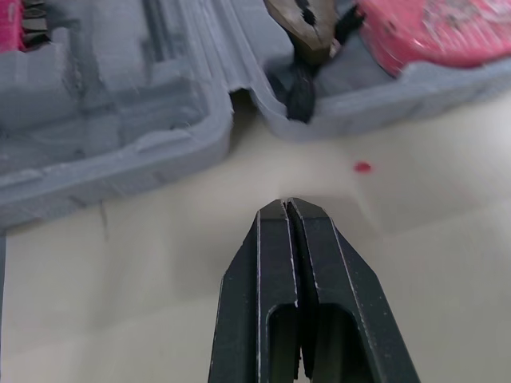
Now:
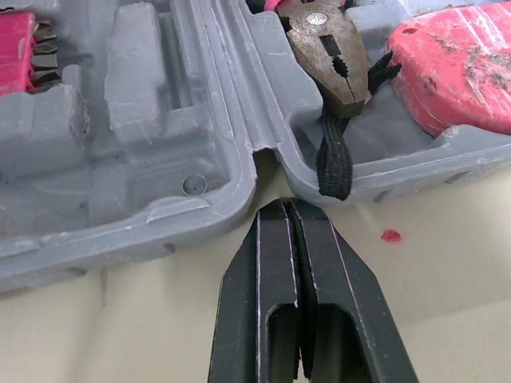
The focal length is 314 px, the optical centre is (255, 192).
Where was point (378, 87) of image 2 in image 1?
[347, 37]
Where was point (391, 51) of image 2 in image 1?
[357, 2]
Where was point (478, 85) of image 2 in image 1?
[433, 26]
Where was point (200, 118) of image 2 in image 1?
[181, 68]
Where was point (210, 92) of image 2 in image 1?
[189, 42]
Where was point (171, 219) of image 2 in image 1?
[158, 147]
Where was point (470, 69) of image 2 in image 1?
[426, 11]
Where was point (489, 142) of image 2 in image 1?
[441, 75]
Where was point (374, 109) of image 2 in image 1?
[344, 57]
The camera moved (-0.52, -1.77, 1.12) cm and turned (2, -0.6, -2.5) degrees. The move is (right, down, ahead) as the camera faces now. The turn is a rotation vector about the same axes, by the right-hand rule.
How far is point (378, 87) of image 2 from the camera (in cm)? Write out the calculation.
Same point in image 1: (347, 37)
Lens distortion: small
Corrected for the turn = (347, 37) rotated by (-2, 0.6, 2.5) degrees = (355, 54)
Shift in y = 54 - 87 = -33 px
Pixels from centre = 54 - 192 = -138 px
Depth = (focal length × move down - pixels from centre × move ahead) / shift = (314 × (-1.77) - (-138) × 1.12) / (-33) = (-555.78 - (-154.56)) / (-33) = -401.22 / (-33) = 12.2 cm
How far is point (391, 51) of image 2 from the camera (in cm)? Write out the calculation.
Same point in image 1: (357, 2)
Lens distortion: small
Corrected for the turn = (357, 2) rotated by (-2, 0.6, 2.5) degrees = (366, 21)
Shift in y = 21 - 51 = -30 px
Pixels from centre = 21 - 192 = -171 px
Depth = (focal length × move down - pixels from centre × move ahead) / shift = (314 × (-1.77) - (-171) × 1.12) / (-30) = (-555.78 - (-191.52)) / (-30) = -364.26 / (-30) = 12.1 cm
